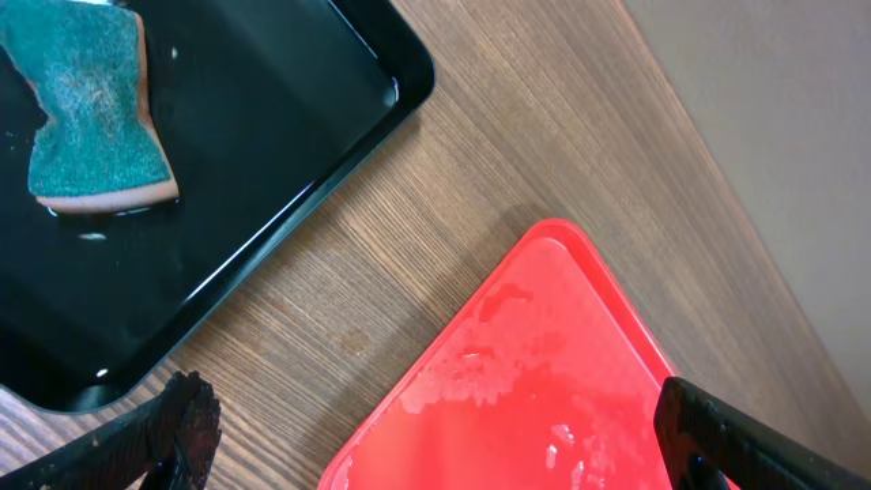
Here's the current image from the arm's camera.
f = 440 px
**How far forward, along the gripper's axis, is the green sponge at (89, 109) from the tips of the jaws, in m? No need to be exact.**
The green sponge at (89, 109) is 0.14 m ahead.

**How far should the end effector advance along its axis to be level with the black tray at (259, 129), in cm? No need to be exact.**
I'd say 20 cm.

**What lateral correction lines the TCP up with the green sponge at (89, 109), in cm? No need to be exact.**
16 cm left.

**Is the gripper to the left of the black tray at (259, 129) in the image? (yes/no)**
No

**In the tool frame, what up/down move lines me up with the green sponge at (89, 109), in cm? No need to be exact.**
It's 4 cm up in the gripper's frame.

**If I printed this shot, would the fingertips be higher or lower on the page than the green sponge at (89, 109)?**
The fingertips are lower in the shot.

